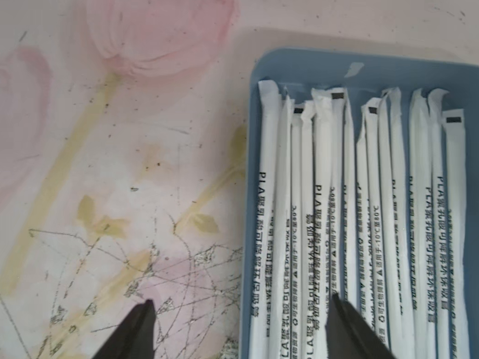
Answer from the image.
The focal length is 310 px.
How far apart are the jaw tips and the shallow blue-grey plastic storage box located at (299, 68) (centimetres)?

17cm

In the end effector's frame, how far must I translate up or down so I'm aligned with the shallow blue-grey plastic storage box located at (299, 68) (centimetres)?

4cm up

